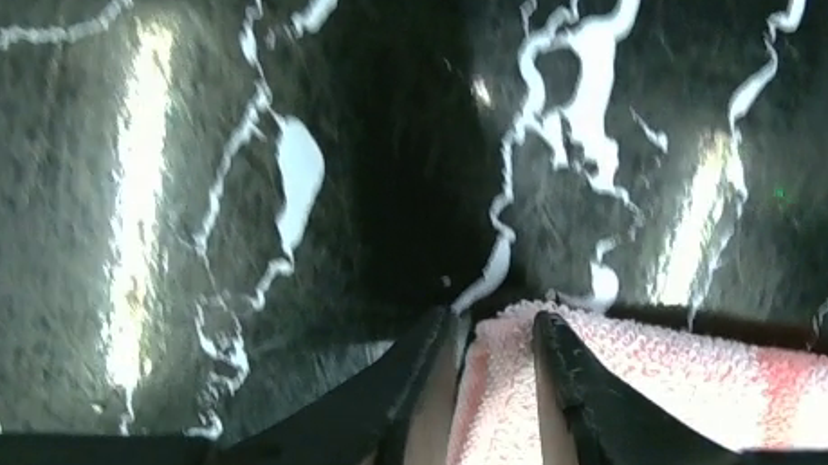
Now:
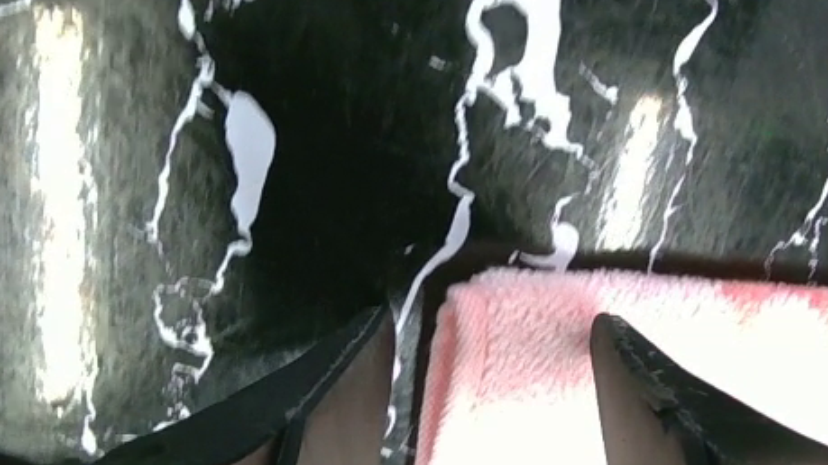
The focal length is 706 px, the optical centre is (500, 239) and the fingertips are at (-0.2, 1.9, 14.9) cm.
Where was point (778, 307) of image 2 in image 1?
[815, 380]
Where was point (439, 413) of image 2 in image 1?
[464, 445]
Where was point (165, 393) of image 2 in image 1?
[200, 401]
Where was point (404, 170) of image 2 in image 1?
[447, 203]
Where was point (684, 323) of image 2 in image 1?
[711, 385]
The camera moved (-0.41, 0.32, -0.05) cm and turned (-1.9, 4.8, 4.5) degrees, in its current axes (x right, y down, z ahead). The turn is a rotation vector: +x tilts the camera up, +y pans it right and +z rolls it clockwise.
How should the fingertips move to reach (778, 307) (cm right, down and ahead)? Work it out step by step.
In image 1: (815, 380)
Lens distortion: too large to triangulate
Depth ≈ 17.8 cm
Right of the camera = (x - centre x) × depth / focal length = (778 - 500) × 17.8 / 706 = 7.0 cm
Down from the camera = (y - centre y) × depth / focal length = (307 - 239) × 17.8 / 706 = 1.7 cm
From the fingertips = (right, down, depth) - fingertips = (7.0, 1.7, 17.8) - (-0.2, 1.9, 14.9) = (7.2, -0.2, 2.9) cm
Between the fingers? no
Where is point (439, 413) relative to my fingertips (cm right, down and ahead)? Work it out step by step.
In image 1: (464, 445)
Lens distortion: small
With the camera's turn undone = (464, 445) rotated by (1.9, -4.8, -4.5) degrees = (420, 426)
Parallax in x = 420 - 439 = -19 px
Pixels from centre = 420 - 500 = -80 px
Depth = (focal length × move right - pixels from centre × move ahead) / parallax = (706 × (-0.41) - (-80) × (-0.05)) / (-19) = (-289.46 - 4) / (-19) = -293.46 / (-19) = 15.4 cm
Right of the camera = (x - centre x) × depth / focal length = (439 - 500) × 15.4 / 706 = -1.3 cm
Down from the camera = (y - centre y) × depth / focal length = (413 - 239) × 15.4 / 706 = 3.8 cm
From the fingertips = (right, down, depth) - fingertips = (-1.3, 3.8, 15.4) - (-0.2, 1.9, 14.9) = (-1.1, 1.9, 0.5) cm
Between the fingers? maybe
